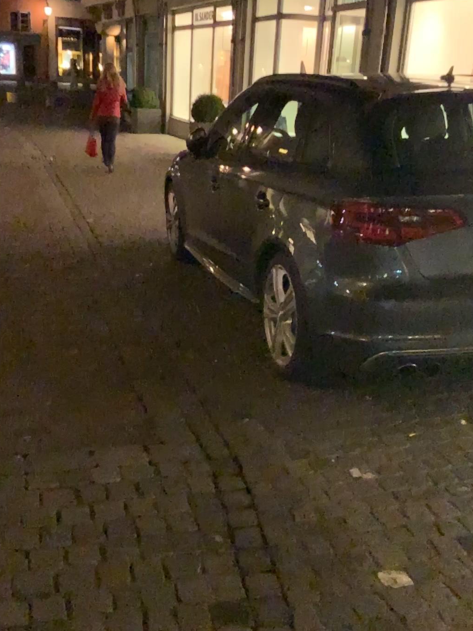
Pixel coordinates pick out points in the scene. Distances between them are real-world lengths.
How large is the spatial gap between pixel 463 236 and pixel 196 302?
2.22 m

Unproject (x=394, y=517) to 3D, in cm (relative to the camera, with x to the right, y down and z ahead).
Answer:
(53, 68, 243)

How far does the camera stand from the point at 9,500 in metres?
2.42

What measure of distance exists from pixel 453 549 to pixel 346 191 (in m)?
1.50

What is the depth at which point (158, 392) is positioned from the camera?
11.0ft

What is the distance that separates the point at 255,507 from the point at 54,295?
8.91ft

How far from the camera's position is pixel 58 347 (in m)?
3.84

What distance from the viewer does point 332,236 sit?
306cm

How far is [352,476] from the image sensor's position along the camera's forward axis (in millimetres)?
2691

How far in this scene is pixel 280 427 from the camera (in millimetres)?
3059

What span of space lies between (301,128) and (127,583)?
2.39 meters

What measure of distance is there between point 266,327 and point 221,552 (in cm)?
171

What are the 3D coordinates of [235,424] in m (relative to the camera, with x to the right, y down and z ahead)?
(-0.01, 0.46, 3.08)

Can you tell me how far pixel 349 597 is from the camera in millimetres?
2037

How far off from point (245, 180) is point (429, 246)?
134cm

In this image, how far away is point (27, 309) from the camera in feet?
14.6

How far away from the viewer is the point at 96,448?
2.80 m

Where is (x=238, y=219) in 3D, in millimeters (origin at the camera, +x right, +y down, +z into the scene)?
(12, -540, 4176)
